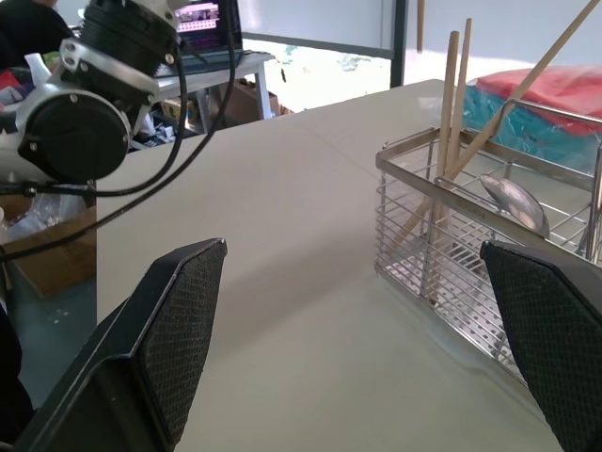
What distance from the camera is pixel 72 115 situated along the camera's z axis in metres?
0.244

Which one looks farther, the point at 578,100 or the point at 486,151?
the point at 578,100

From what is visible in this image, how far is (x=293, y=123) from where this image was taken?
758 millimetres

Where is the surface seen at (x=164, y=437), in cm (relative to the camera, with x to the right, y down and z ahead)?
(-2.4, 3.7, 6.5)

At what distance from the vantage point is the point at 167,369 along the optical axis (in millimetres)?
65

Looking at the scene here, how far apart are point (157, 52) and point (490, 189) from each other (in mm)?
246

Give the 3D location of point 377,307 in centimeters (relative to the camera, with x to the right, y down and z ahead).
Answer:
(7.7, 7.7, 35.4)

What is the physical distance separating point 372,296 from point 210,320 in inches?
11.68

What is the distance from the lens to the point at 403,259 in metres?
0.392

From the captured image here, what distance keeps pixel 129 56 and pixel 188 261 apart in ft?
0.801

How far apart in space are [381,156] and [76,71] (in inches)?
9.24

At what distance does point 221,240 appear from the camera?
0.335 ft

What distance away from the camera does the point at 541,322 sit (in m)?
0.075

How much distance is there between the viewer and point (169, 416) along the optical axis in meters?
0.065

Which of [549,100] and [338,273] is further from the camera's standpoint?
[549,100]

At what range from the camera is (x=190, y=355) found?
0.075m

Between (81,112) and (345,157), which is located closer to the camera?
(81,112)
